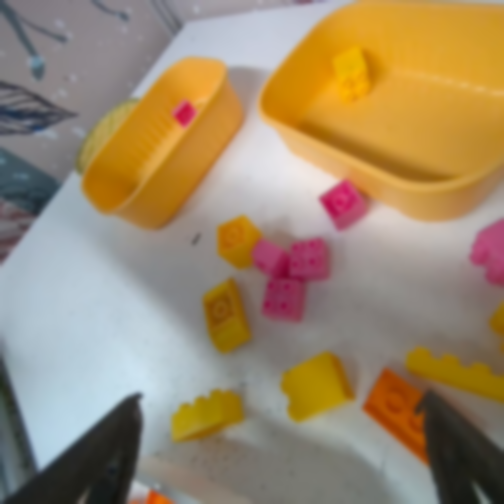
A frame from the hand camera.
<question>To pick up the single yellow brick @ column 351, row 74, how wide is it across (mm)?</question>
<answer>About 32 mm across.</answer>
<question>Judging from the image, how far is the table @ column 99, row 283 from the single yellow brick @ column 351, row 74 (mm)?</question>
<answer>The distance is about 414 mm.</answer>
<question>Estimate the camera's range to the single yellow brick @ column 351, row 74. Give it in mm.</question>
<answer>308 mm.</answer>
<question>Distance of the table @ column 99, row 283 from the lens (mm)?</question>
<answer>401 mm from the camera.</answer>
